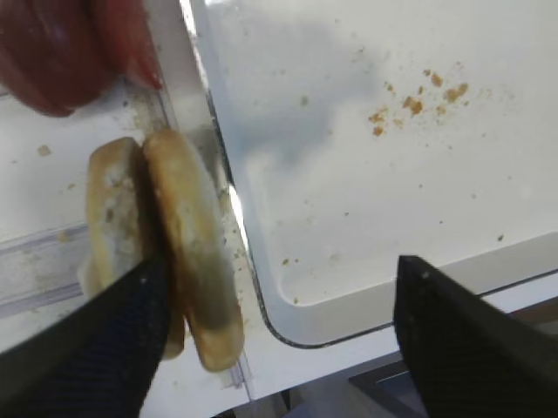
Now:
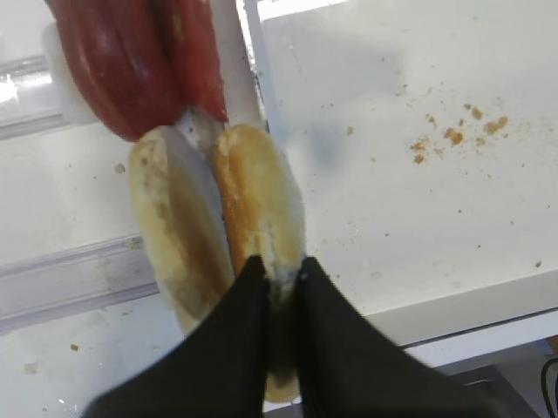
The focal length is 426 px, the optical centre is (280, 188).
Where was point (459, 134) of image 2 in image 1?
[419, 103]
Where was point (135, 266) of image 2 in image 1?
[69, 260]
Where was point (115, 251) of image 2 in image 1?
[44, 245]
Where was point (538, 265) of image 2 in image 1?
[500, 238]
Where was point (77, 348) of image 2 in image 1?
hidden
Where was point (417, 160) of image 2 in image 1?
[376, 132]
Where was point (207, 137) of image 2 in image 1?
[145, 111]
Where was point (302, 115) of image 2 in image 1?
[251, 85]
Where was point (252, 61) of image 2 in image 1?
[189, 20]
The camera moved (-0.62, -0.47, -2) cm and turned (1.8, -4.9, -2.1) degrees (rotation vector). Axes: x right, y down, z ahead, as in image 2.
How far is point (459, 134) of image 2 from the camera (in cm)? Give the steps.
Same point in image 1: (419, 103)
Lens distortion: small
Without the rotation = (419, 103) rotated by (-1.8, 4.9, 2.1) degrees = (463, 120)
Disparity in y = 120 - 134 = -14 px
Pixels from centre = 120 - 188 = -68 px
Depth = (focal length × move down - pixels from centre × move ahead) / disparity = (426 × (-0.47) - (-68) × (-2)) / (-14) = (-200.22 - 136) / (-14) = -336.22 / (-14) = 24.0 cm
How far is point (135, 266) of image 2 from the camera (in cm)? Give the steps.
Same point in image 1: (69, 260)
Lens distortion: small
Without the rotation = (69, 260) rotated by (-1.8, 4.9, 2.1) degrees = (109, 264)
Disparity in x = 109 - 135 = -26 px
Pixels from centre = 109 - 280 = -171 px
Depth = (focal length × move right - pixels from centre × move ahead) / disparity = (426 × (-0.62) - (-171) × (-2)) / (-26) = (-264.12 - 342) / (-26) = -606.12 / (-26) = 23.3 cm
